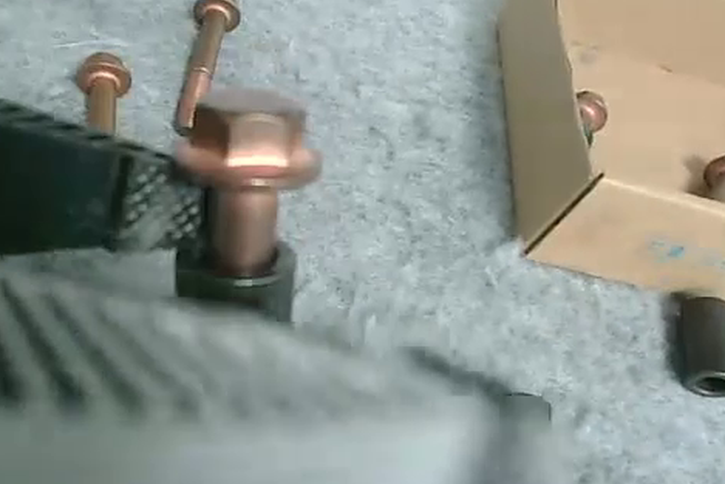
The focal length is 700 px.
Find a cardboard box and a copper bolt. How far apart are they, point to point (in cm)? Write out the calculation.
Cardboard box: at (648, 36), depth ≈ 36.1 cm
Copper bolt: at (102, 79), depth ≈ 26.9 cm
Gap across the image ≈ 26.3 cm
Depth gap = 36.1 − 26.9 = 9.2 cm
Distance = √(gap across the image² + depth gap²) = √(26.3² + 9.2²) = 27.9 cm
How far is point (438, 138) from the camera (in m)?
0.311
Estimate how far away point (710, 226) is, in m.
0.246
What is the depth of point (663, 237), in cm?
25.5
